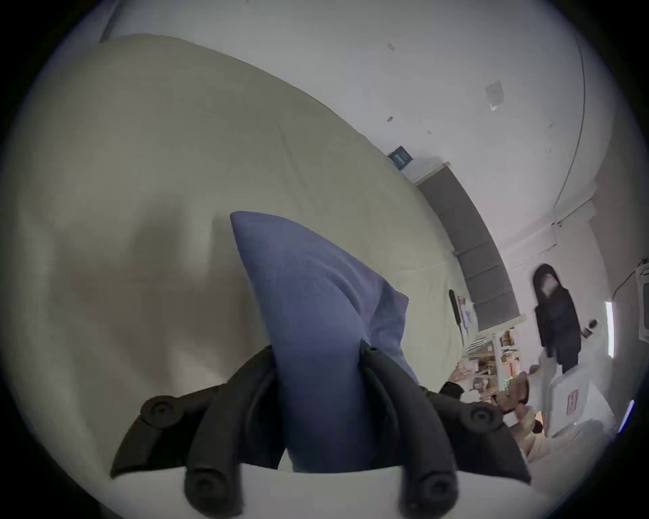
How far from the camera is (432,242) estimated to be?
0.761 m

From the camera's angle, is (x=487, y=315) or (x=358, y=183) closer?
(x=358, y=183)

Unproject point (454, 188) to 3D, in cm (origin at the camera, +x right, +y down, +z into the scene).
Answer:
(88.9, -49.2, 105.8)

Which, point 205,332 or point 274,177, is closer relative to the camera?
point 205,332

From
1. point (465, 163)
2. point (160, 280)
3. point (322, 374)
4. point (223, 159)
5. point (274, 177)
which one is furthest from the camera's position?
point (465, 163)

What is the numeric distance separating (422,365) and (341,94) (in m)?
1.105

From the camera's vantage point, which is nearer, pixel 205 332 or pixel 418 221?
pixel 205 332

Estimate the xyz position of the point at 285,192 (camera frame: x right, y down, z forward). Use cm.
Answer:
(-5.4, -9.3, 24.9)

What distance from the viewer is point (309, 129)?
40.8 centimetres

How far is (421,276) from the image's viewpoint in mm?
490

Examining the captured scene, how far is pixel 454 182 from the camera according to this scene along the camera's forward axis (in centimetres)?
106.5

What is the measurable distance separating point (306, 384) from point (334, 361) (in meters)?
0.019

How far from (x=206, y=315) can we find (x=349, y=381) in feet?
0.382

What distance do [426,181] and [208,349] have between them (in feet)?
5.050

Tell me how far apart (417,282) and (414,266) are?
0.173ft

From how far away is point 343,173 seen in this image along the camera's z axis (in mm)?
412

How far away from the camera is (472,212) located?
95.7 centimetres

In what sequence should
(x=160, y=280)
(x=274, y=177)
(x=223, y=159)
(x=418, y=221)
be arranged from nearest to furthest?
(x=160, y=280)
(x=223, y=159)
(x=274, y=177)
(x=418, y=221)

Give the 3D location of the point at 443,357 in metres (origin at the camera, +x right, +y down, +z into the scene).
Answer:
(0.324, 0.265, 0.414)

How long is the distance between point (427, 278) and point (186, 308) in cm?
57.8

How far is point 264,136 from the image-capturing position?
270mm

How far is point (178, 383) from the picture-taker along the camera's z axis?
0.298 feet

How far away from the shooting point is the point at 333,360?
8.9 centimetres
